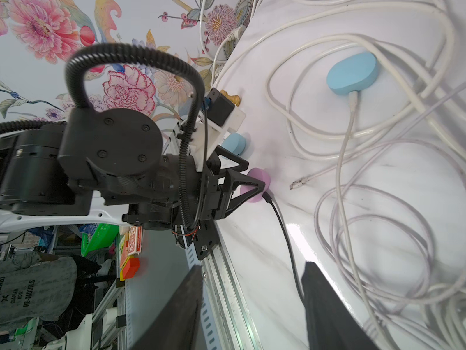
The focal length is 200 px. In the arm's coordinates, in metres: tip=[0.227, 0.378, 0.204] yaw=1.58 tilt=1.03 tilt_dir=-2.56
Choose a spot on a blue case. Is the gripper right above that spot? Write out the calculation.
Blue case: pixel (353, 72)
Spot straight below the gripper: (354, 260)
Offset right in the picture ≈ 0.038 m
Offset up in the picture ≈ 0.213 m
Picture right, in the arm's axes = (cos(yaw), sin(yaw)) = (cos(1.58), sin(1.58)) = (-0.009, 1.000)
Picture up, in the arm's axes = (-sin(yaw), cos(yaw)) = (-1.000, -0.009)
Move = offset right * picture right + offset up * picture up = 0.038 * (-0.009, 1.000) + 0.213 * (-1.000, -0.009) = (-0.213, 0.036) m
Target = tip + move = (0.227, 0.378) + (-0.213, 0.036) = (0.014, 0.414) m
Distance to move = sqrt((-0.213)^2 + 0.036^2) = 0.216 m
Lined up (within 0.02 m)? 0.216 >= 0.02, so no
